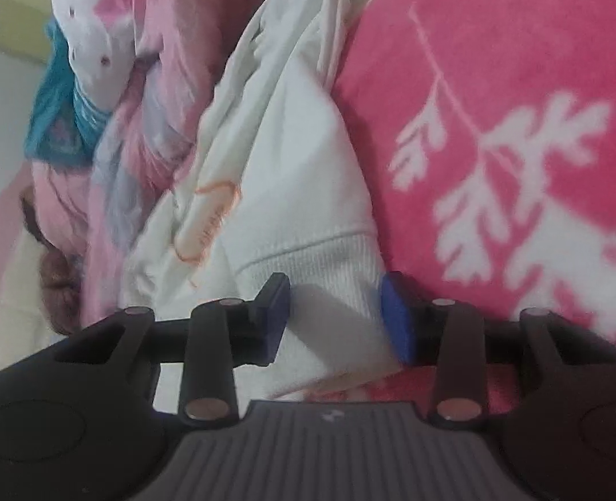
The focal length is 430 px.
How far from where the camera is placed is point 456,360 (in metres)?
0.07

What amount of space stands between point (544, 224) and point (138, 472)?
4.62 inches

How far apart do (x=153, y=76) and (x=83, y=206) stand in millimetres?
529

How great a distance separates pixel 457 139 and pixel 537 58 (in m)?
0.04

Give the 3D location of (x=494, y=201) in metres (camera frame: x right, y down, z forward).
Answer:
(0.061, -0.015, 0.131)

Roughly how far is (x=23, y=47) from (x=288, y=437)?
9.090 ft

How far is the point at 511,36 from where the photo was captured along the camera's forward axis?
0.448 ft

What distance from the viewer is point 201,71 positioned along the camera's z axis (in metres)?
0.51

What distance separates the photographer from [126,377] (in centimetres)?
6.9

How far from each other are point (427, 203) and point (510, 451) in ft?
0.40

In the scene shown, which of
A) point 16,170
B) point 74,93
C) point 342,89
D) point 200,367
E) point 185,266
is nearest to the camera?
point 200,367

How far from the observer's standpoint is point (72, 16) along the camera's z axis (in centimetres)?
66.6

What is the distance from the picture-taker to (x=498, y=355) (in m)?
0.09

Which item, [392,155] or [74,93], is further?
[74,93]

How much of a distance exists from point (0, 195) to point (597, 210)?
2000mm

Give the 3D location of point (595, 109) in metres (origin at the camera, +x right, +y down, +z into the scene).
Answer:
(0.085, -0.039, 0.101)

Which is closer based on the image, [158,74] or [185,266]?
[185,266]

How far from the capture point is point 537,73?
122 mm

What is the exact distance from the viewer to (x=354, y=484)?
4.9cm

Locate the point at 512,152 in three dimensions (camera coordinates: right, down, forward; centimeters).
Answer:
(6.8, -3.1, 12.7)

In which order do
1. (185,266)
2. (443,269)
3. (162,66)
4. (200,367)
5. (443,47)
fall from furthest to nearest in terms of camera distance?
(162,66)
(185,266)
(443,47)
(443,269)
(200,367)

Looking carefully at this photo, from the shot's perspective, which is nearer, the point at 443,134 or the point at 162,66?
the point at 443,134

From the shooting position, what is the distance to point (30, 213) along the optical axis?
1300mm
